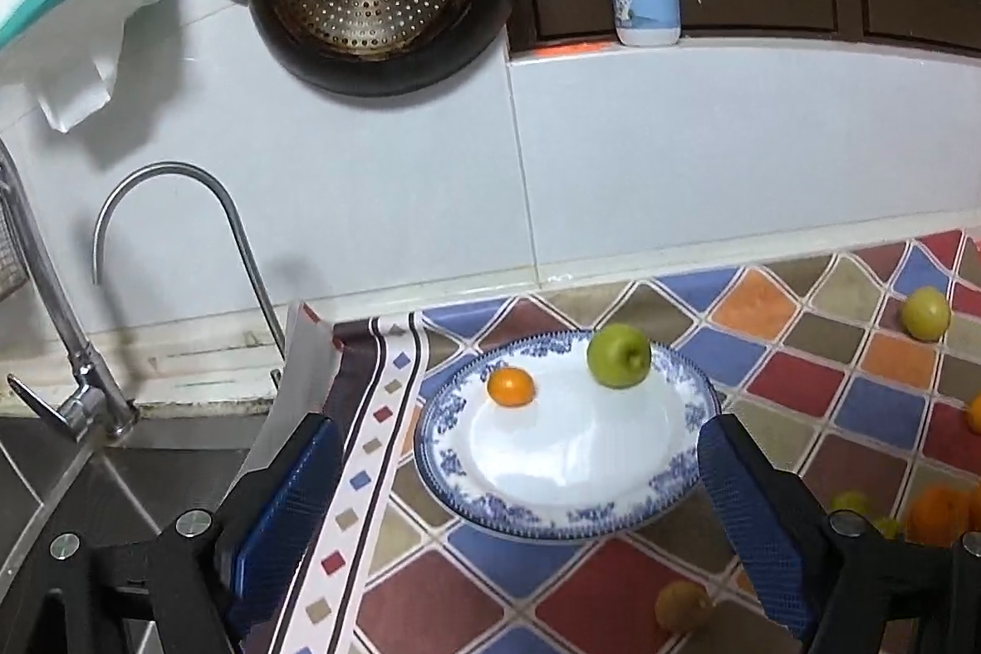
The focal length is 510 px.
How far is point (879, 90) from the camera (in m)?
0.402
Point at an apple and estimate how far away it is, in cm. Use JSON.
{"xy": [620, 349], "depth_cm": 37.1}
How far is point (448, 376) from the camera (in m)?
0.415
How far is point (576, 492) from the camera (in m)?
0.303
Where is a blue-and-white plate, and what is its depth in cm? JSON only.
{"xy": [588, 462], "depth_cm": 32.6}
